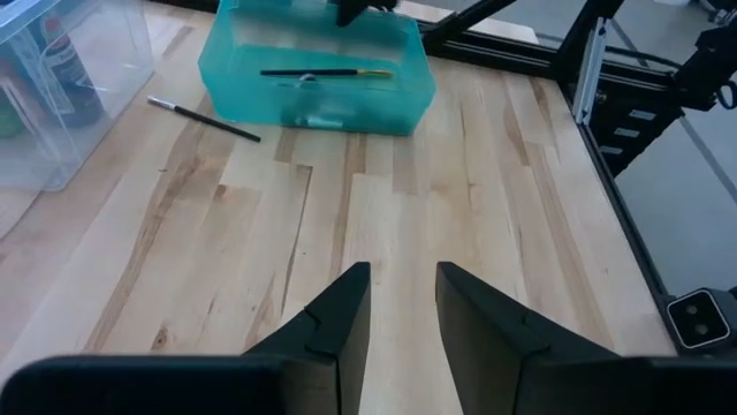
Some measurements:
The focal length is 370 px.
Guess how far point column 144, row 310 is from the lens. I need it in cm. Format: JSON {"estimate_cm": 28.4}
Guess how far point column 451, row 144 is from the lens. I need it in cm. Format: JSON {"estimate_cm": 46.8}
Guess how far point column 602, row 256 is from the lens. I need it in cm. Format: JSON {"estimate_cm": 39.9}
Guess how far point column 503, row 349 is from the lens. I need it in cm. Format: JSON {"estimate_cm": 6.4}
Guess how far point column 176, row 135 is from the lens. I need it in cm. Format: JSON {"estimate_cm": 39.7}
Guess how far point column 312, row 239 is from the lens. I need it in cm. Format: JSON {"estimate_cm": 35.0}
